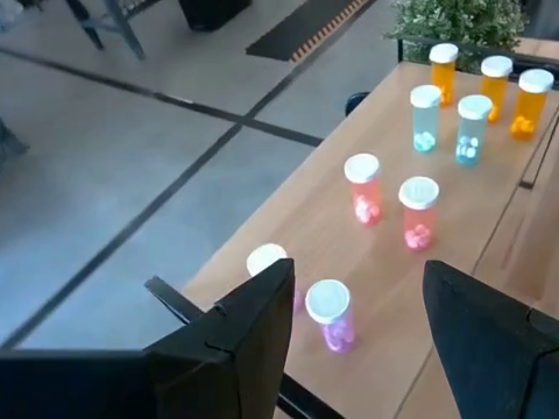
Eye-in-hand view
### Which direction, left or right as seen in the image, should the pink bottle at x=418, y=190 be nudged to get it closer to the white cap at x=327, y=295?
left

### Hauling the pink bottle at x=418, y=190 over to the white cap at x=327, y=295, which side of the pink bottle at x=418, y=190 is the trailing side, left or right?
right

